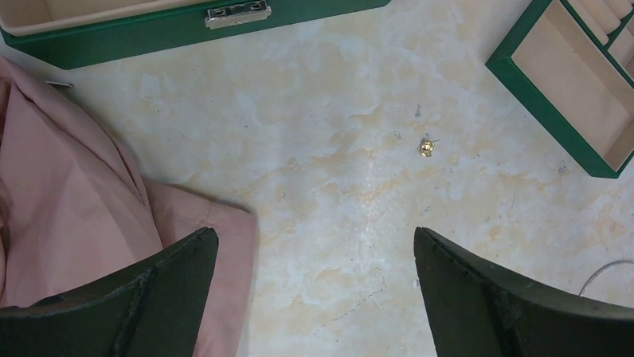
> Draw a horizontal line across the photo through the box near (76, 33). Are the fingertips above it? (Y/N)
N.
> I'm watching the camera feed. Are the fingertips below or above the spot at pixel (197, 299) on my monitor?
Above.
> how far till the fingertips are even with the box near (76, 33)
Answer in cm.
Roughly 9.1 cm.
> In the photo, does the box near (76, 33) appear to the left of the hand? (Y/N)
Y.
